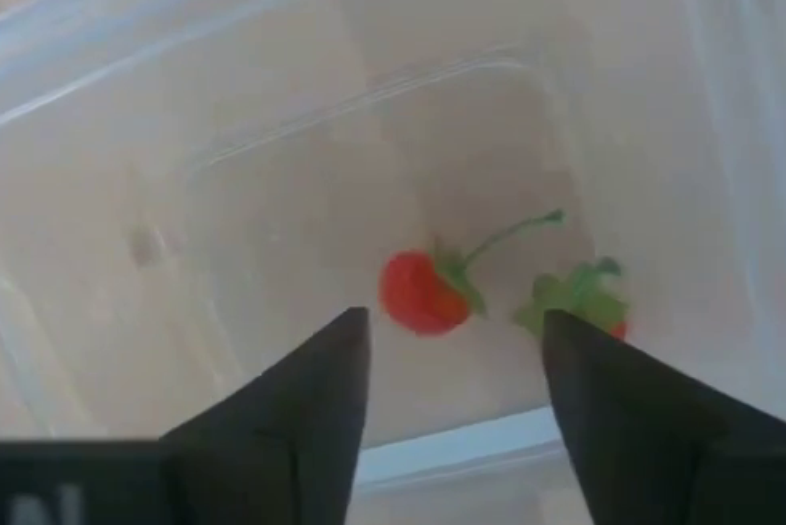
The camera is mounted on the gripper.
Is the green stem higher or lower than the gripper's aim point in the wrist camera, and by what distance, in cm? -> up: 1.5
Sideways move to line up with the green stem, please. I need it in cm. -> right: 2.7
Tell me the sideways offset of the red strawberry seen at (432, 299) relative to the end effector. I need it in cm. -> left: 0.6
